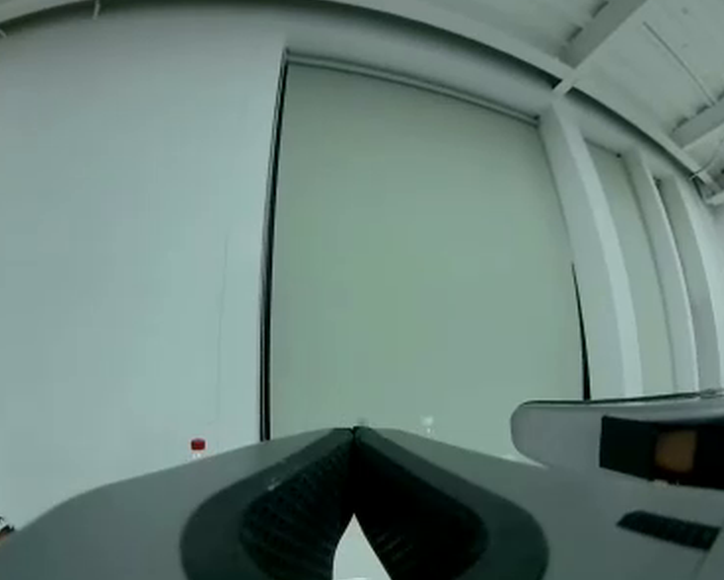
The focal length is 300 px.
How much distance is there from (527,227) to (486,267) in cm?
42.0

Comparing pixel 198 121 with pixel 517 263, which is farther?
pixel 517 263

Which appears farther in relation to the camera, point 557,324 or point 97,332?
point 557,324

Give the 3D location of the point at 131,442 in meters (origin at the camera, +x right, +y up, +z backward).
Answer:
(-0.614, -0.413, -0.624)

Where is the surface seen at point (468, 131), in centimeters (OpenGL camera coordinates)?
(59.4, 87.9, -148.7)

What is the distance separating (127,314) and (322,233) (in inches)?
27.33

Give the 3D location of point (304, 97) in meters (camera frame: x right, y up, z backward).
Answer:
(-0.259, 0.886, -1.211)

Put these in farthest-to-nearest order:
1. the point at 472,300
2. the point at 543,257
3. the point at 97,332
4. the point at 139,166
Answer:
the point at 543,257 → the point at 472,300 → the point at 139,166 → the point at 97,332

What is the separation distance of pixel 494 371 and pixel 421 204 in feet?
2.569

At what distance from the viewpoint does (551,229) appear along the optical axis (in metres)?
1.519

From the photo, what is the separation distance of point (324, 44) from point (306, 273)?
1169 millimetres

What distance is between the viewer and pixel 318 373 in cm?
96.3

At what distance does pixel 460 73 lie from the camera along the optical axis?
1417 millimetres

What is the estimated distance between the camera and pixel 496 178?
1.459 metres

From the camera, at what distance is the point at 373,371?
1.023 meters

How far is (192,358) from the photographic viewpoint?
72.3 cm

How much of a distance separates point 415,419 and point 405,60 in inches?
67.30

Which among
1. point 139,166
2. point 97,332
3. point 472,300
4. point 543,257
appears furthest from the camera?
point 543,257

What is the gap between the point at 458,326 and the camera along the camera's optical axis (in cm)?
117.2

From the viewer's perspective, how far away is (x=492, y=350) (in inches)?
47.25

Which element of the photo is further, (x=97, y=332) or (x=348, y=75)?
(x=348, y=75)

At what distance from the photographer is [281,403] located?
90.4 centimetres

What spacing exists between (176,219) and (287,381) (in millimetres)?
611
